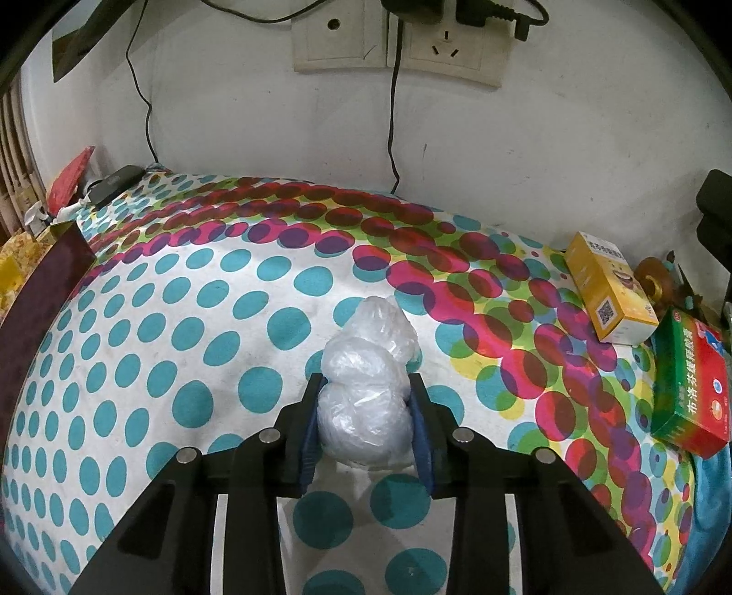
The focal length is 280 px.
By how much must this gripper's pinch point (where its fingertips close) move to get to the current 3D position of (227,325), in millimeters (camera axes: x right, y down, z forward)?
(-80, -28, 19)

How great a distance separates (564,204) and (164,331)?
29.0cm

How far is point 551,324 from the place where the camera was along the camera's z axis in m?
0.146

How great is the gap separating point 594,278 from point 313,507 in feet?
0.686

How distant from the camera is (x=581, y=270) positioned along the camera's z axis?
6.33 inches

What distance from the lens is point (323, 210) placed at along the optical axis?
0.221m

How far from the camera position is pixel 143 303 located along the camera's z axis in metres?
0.161

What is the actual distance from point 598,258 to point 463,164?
0.120m

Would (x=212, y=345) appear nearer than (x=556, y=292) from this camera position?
Yes

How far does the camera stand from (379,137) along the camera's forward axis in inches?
7.68

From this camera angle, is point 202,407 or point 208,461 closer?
point 208,461

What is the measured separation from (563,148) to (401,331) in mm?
171

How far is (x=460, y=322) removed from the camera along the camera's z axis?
0.488ft

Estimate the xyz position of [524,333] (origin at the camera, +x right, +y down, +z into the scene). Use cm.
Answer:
(9.1, 1.3, 14.3)

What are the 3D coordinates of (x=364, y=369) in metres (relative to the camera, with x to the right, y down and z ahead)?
(0.000, 0.021, 0.099)

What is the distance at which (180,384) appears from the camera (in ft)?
0.407

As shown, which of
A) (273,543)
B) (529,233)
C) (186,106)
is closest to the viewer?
(273,543)

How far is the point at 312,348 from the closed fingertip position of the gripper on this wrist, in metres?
0.034

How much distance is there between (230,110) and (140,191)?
21.8 cm

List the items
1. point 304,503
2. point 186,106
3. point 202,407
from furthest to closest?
point 186,106
point 202,407
point 304,503

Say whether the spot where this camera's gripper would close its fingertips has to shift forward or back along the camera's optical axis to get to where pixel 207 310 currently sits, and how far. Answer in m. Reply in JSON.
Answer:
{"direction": "forward", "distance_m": 0.027}

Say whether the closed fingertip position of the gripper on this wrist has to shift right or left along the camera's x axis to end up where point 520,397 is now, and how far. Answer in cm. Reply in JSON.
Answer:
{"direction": "right", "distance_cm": 7.5}

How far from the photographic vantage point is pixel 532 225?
18.6 cm

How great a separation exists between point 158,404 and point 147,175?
42.5cm

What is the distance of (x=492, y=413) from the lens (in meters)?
0.115

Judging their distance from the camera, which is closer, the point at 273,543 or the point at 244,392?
the point at 273,543

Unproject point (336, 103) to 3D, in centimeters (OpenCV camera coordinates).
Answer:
(-2.3, -16.9, 18.5)
